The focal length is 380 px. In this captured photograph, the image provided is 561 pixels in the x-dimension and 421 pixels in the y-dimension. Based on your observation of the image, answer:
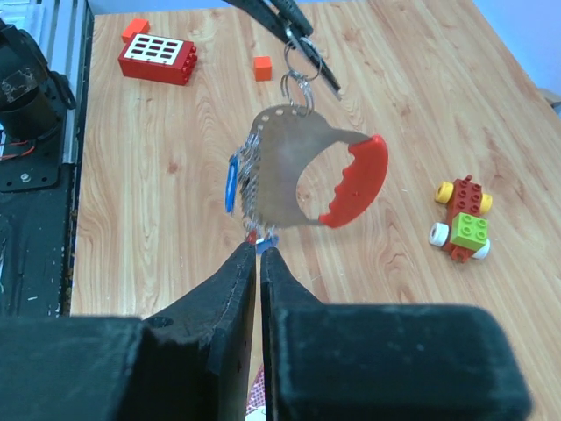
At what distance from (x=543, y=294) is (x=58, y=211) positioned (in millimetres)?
577

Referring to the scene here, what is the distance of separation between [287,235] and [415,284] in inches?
6.14

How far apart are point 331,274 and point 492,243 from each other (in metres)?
0.208

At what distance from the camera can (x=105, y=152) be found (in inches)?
19.33

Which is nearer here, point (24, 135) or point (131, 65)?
point (24, 135)

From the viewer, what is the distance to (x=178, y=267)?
1.379 feet

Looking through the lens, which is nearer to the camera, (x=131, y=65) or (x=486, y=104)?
(x=131, y=65)

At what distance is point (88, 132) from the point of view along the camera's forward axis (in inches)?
19.89

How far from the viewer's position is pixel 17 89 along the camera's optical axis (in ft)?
1.311

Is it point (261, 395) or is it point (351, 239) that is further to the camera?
point (351, 239)

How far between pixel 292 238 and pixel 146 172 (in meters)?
0.206

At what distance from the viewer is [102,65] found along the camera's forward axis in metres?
0.573

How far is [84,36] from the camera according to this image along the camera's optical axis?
24.34 inches

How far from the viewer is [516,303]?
429mm

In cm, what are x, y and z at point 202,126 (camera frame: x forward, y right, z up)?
(52.5, -11.0, 11.7)

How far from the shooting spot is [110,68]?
0.569 m

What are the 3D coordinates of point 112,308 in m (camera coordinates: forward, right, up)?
(0.392, -0.177, -0.103)

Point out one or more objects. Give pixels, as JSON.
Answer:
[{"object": "keyring", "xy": [282, 149]}]
